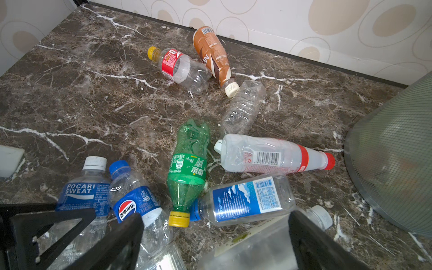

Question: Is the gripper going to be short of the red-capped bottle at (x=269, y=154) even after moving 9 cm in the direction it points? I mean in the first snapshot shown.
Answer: yes

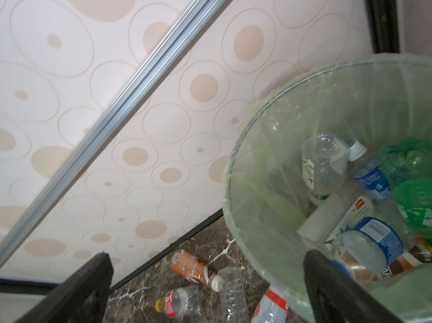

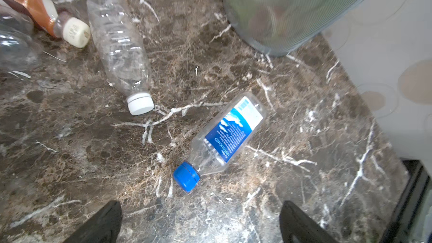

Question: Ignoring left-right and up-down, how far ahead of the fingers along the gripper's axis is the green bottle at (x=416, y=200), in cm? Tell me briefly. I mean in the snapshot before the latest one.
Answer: The green bottle at (x=416, y=200): 13.3 cm.

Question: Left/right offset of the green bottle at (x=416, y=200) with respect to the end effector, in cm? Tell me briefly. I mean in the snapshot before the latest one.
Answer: 26.7 cm to the right, more or less.

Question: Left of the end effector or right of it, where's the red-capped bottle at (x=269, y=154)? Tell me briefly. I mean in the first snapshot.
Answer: Hmm, right.

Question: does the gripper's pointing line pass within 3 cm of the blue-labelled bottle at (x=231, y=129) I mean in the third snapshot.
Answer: no

